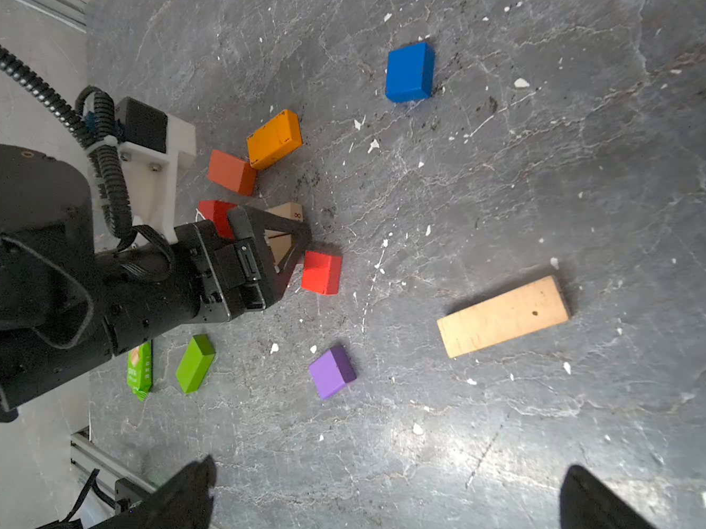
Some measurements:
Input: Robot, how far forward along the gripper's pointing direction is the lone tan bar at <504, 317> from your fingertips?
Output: Estimated 4.5 in.
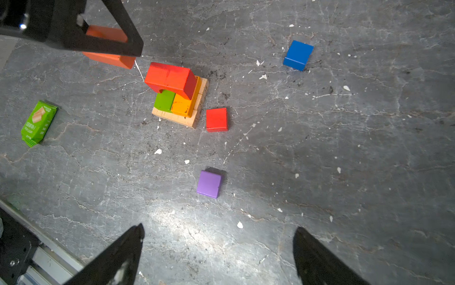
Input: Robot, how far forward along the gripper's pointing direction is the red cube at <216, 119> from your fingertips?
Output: Estimated 6.3 in.
